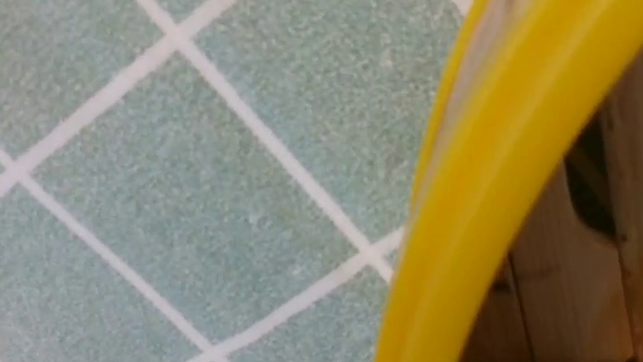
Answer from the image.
The real-world distance between the surface at (616, 17) and the surface at (11, 199) is approximately 4.9 in.
The real-world distance between the surface at (158, 15) and the surface at (26, 17) is approximately 0.8 in.
The real-world distance between the surface at (92, 194) and the surface at (554, 274) is approximately 3.2 in.
When the surface at (554, 274) and the surface at (26, 17) are compared by distance to the camera, the closer is the surface at (554, 274).
Given the surface at (11, 199) and the surface at (158, 15), the farther one from the lens is the surface at (11, 199).
From where the picture was taken, the surface at (394, 154) is about 5.4 in away.
Between the surface at (616, 17) and the surface at (92, 194), the one lying at greater depth is the surface at (92, 194).
